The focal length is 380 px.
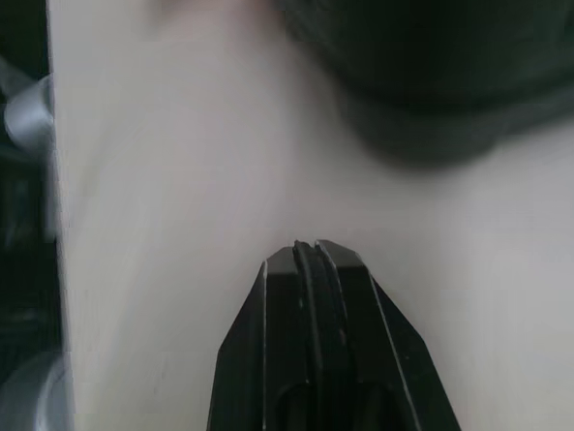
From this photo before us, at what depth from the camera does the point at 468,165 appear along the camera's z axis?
9.3 centimetres

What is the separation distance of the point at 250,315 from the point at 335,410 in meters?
0.02

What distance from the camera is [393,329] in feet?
0.21

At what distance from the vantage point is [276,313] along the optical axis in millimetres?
66

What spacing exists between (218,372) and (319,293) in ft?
0.07

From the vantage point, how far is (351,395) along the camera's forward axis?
58 millimetres

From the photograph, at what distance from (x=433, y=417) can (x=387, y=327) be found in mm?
15

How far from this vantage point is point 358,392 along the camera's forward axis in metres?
0.06

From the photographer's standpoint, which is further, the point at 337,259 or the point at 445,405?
the point at 337,259

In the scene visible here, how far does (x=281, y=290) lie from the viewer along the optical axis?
0.229ft

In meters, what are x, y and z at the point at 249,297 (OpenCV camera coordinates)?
(-0.007, 0.016, 0.075)

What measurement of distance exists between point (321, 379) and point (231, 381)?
15 millimetres

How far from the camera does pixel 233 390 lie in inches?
2.34

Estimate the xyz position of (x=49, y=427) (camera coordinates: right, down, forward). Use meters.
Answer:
(-0.145, 0.130, 0.233)

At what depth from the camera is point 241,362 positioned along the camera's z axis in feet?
0.21

